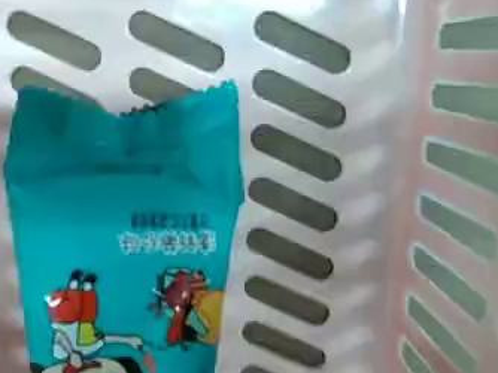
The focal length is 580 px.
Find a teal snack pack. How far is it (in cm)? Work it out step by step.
Pixel: (125, 200)
Edges: (26, 328), (219, 323)
Size in the image = √((219 - 26)² + (328 - 323)²) = 193 px
Real size ≈ 3.6 cm
Distance from the camera = focal length · real size / size in the image = 580 · 3.6 / 193 = 10.8 cm
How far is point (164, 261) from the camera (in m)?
0.106
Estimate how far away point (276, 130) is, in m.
0.195
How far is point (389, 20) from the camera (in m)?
0.182
